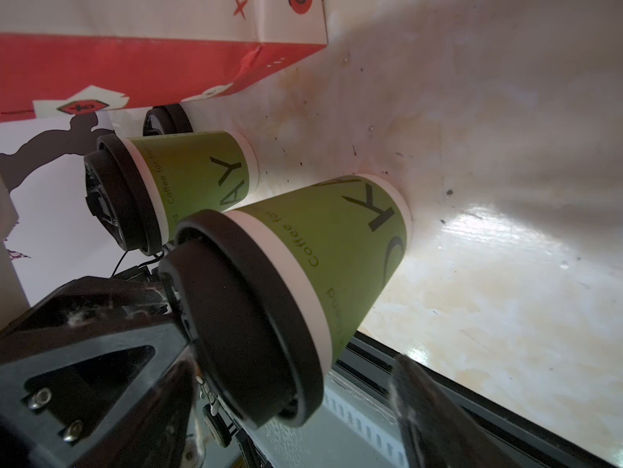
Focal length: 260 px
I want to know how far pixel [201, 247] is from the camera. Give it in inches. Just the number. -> 3.6
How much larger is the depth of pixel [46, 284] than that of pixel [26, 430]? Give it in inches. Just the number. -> 18.1
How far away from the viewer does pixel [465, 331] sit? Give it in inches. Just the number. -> 6.6
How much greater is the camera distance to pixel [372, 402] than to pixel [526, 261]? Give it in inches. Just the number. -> 4.7
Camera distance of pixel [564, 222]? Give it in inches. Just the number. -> 4.6
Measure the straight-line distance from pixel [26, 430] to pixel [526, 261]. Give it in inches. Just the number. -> 9.2
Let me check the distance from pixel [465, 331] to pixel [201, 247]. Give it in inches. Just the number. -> 6.3
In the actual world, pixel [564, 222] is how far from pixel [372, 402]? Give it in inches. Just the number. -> 8.1
